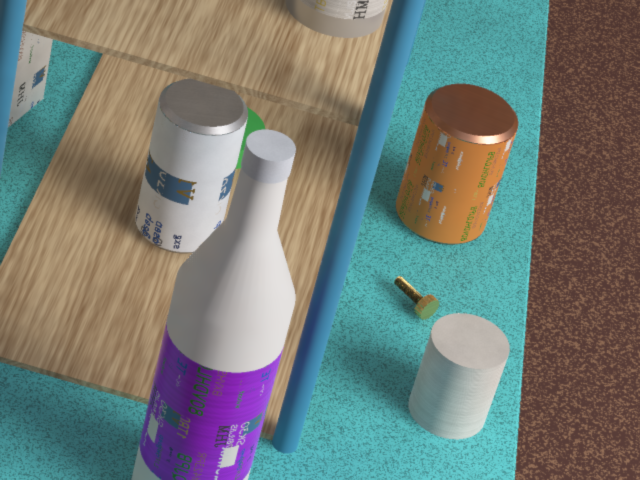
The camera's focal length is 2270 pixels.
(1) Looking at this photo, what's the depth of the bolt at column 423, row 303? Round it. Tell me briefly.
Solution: The depth is 1.7 metres.
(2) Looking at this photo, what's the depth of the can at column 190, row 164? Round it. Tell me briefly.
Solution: The depth is 1.7 metres.
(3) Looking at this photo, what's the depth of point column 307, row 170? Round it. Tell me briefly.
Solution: The depth is 1.8 metres.
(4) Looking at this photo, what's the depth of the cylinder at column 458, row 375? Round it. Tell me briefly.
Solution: The depth is 1.6 metres.
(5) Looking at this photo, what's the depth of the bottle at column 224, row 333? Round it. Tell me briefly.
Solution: The depth is 1.4 metres.
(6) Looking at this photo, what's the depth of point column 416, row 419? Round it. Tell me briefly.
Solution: The depth is 1.6 metres.
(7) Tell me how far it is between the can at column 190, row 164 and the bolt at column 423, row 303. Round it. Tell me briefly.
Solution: Around 0.2 metres.
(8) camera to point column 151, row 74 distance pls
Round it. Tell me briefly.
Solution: It's 1.9 metres away.
